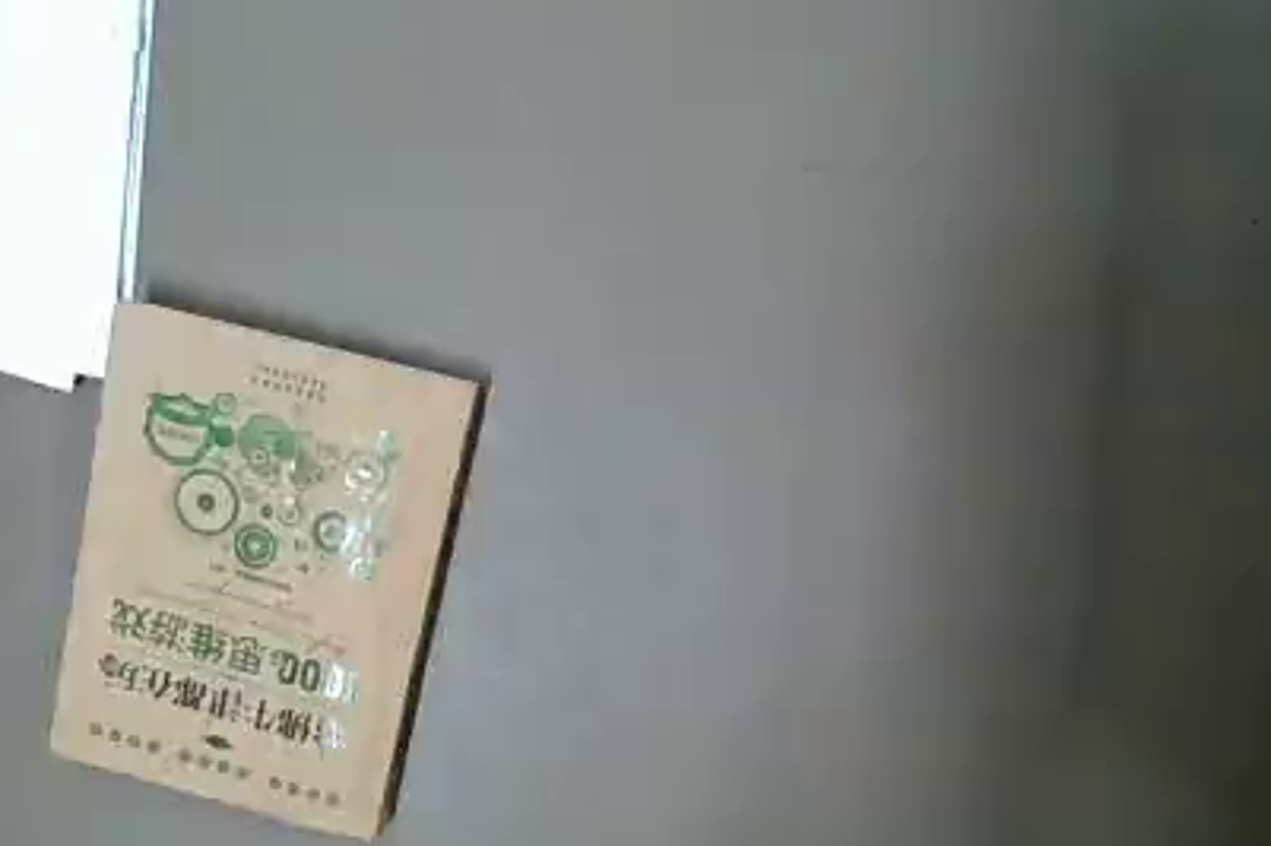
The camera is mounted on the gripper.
The span of the tan book at column 270, row 505 from edge to edge is 6.8 inches.
